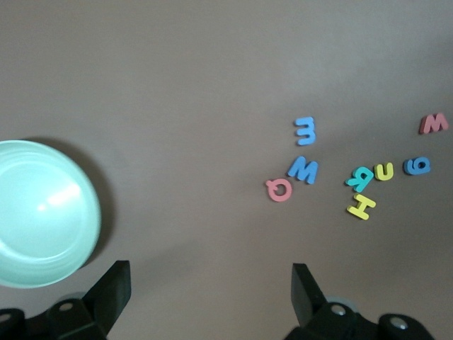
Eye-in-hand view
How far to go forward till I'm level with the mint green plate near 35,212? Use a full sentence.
In the gripper's forward direction, the gap from the tips to the mint green plate near 35,212 measures 212 mm.
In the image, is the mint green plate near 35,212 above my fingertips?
Yes.
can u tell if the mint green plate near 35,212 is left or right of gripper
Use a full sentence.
In the photo, the mint green plate near 35,212 is found to the left of the gripper.
